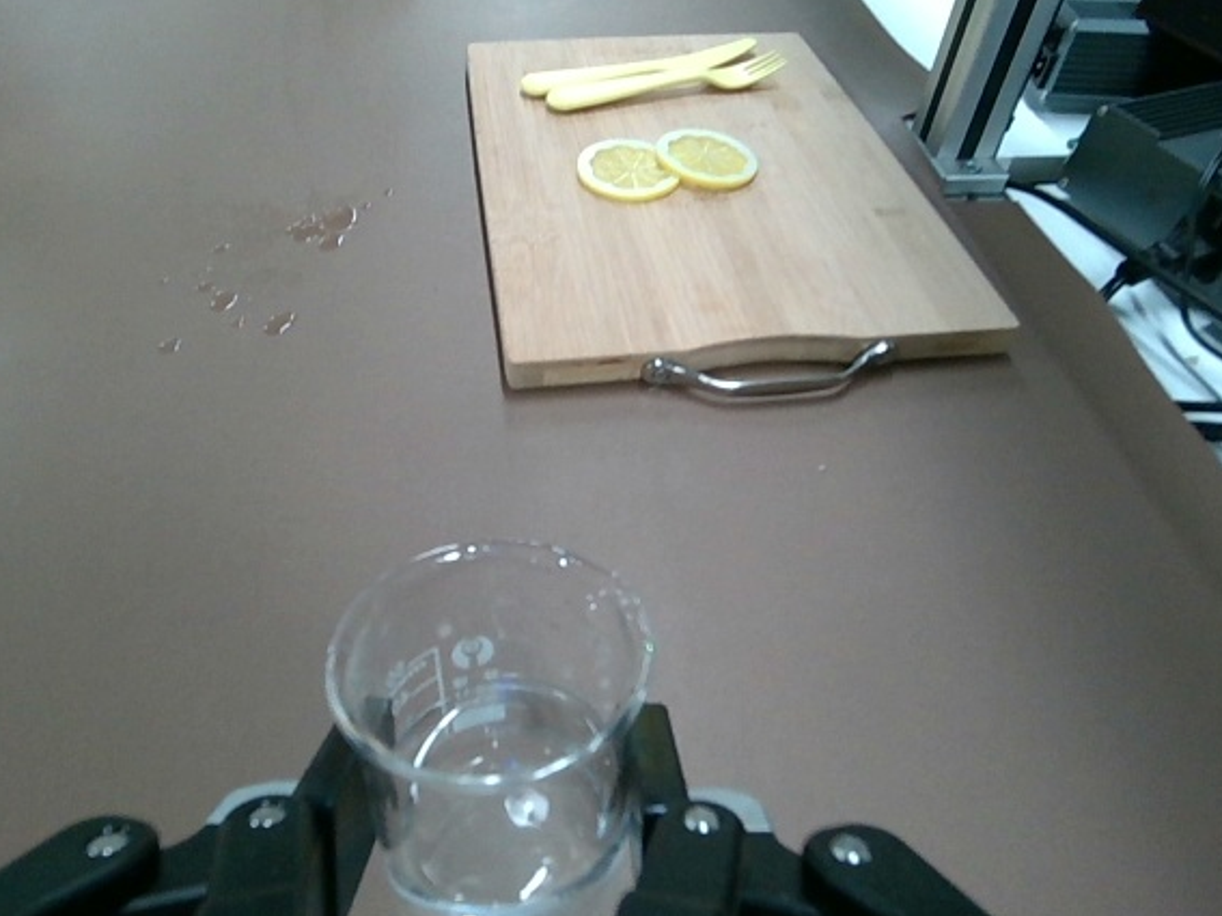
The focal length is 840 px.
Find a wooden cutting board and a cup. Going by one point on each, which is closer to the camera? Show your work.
Wooden cutting board: pixel (811, 264), depth ≈ 40.7 cm
Cup: pixel (485, 669), depth ≈ 16.6 cm
Comparison: 16.6 < 40.7
Answer: cup
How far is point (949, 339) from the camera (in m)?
0.379
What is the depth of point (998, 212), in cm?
47.1
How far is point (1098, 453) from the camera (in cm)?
35.0
